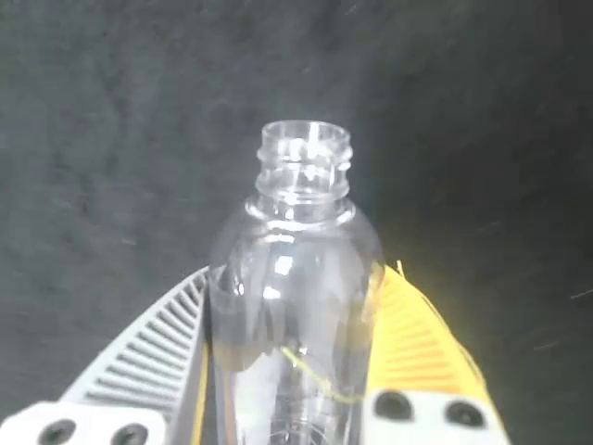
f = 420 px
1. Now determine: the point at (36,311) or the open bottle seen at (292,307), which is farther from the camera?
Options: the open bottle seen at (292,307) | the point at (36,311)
the point at (36,311)
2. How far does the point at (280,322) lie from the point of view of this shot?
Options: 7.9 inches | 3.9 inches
3.9 inches
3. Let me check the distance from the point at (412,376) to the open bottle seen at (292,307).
1.2 inches
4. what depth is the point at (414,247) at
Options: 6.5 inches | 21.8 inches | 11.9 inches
6.5 inches
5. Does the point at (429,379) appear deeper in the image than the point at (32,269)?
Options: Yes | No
No
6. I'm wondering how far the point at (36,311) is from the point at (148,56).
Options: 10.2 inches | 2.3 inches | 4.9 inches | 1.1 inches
4.9 inches
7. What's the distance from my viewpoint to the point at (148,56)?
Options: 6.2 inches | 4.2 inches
6.2 inches
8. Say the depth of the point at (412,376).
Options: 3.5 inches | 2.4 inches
3.5 inches
